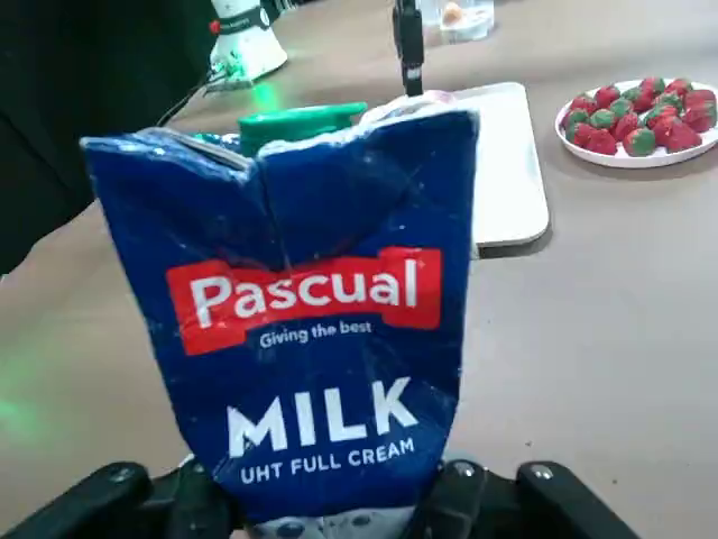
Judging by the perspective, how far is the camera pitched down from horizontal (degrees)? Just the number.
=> 42
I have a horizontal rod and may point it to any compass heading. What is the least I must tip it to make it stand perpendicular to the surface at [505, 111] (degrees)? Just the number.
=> 87
